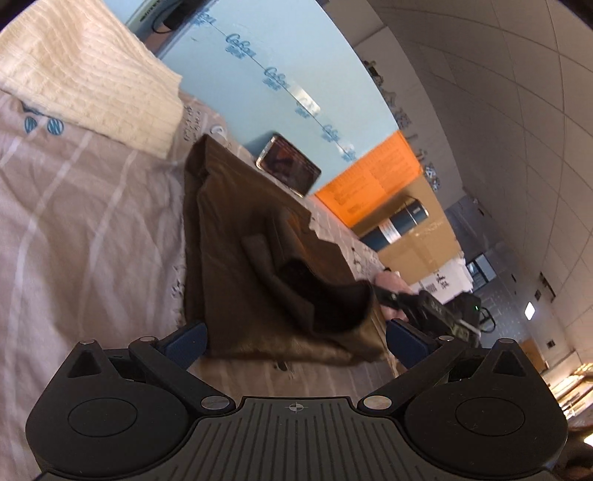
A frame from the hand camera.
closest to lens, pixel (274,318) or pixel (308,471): Pixel (308,471)
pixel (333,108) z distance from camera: 18.4 inches
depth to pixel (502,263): 189.6 inches
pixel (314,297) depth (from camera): 9.6 inches
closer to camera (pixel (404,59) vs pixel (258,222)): Pixel (258,222)
